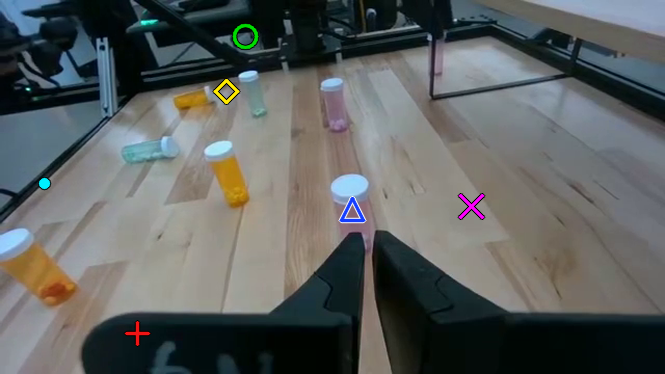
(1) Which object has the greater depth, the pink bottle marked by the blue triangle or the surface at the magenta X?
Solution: the surface at the magenta X
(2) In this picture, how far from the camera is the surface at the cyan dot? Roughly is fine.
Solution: 0.42 m
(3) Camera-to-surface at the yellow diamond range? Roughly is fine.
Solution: 0.61 m
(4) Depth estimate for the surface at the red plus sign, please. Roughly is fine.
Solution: 0.04 m
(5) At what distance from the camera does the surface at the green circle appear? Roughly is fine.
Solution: 1.03 m
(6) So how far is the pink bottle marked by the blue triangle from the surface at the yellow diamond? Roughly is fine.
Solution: 0.48 m
